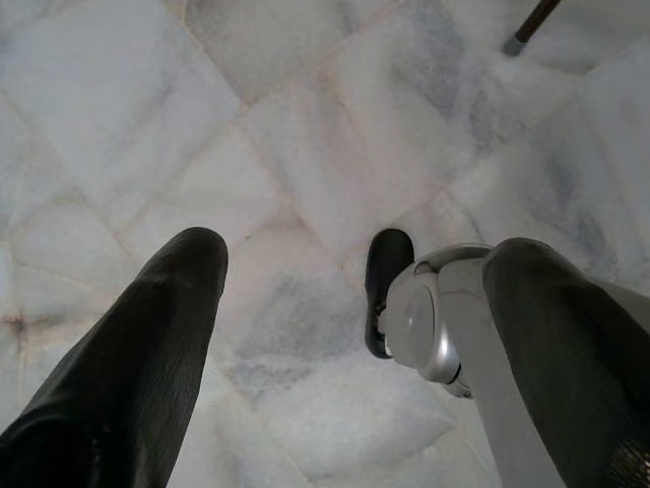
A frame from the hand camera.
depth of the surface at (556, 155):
60 centimetres
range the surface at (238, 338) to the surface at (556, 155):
55 centimetres
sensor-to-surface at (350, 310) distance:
62 centimetres
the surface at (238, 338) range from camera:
63 centimetres
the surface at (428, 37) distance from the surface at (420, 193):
23 centimetres
